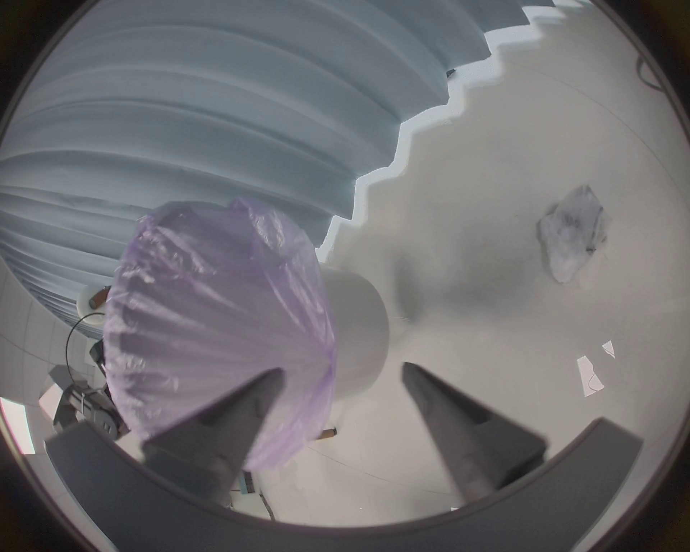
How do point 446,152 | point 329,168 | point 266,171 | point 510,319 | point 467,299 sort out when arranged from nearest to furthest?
point 510,319
point 467,299
point 446,152
point 266,171
point 329,168

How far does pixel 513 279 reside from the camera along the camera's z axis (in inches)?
8.03

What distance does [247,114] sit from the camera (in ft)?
1.075

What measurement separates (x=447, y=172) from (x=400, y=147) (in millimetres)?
188

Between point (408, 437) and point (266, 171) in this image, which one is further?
point (266, 171)

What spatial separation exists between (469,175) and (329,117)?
0.988ft

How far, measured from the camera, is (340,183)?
501mm

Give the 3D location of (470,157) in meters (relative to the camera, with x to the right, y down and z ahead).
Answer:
(0.231, -0.218, 0.265)

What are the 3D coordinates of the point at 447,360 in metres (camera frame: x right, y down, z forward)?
(0.171, 0.140, 0.270)

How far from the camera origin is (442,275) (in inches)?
11.98

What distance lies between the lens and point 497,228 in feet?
0.752

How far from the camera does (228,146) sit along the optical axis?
13.09 inches

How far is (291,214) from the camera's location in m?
0.587

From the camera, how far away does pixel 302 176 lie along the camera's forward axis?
436 millimetres

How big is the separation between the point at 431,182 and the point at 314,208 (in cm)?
39.1

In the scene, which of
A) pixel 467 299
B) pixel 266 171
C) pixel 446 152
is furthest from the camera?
pixel 266 171

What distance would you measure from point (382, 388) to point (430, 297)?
22.3cm

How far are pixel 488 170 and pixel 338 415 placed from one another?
67.9cm

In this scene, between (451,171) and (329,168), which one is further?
(329,168)

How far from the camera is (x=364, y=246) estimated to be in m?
0.496

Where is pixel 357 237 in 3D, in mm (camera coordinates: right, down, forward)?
(36, -111, 532)

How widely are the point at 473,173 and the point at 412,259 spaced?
0.201 m

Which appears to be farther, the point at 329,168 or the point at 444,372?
the point at 329,168
